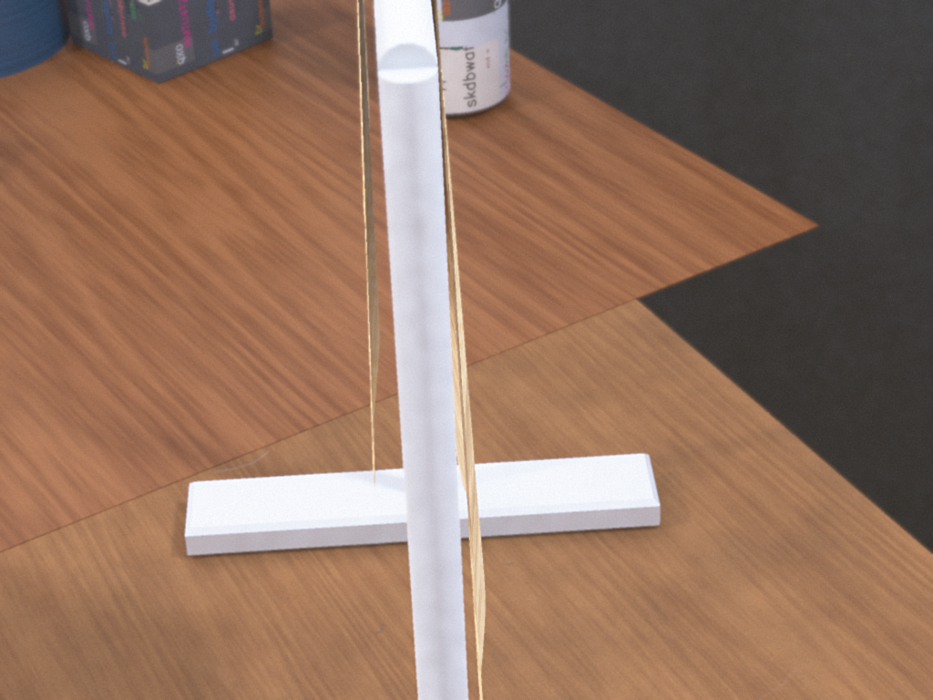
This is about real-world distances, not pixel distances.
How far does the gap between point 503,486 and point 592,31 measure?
890mm

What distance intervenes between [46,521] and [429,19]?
499 millimetres

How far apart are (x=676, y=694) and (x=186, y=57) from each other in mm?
501

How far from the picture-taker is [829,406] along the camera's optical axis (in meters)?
1.430

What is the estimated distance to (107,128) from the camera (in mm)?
1012

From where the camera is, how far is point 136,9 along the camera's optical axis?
1037mm

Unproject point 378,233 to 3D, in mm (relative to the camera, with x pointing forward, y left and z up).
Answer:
(918, 37, 49)

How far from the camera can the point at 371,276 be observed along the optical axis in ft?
1.420

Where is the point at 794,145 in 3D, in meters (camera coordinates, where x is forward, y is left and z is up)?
(1.380, -0.208, 0.130)

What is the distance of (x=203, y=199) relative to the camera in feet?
3.117

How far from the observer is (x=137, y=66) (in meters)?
1.058

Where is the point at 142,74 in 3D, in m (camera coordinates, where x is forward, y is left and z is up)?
(1.056, 0.157, 0.134)

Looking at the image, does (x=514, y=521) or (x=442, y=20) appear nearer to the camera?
(x=514, y=521)

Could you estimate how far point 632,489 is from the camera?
738 mm

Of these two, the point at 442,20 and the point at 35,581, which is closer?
the point at 35,581

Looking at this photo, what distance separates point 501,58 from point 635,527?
1.077ft

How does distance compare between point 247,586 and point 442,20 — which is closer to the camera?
point 247,586

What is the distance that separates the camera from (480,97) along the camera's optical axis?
1000mm

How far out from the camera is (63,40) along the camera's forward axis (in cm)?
109.1

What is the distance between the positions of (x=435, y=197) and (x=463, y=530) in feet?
1.494

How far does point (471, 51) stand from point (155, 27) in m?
0.159
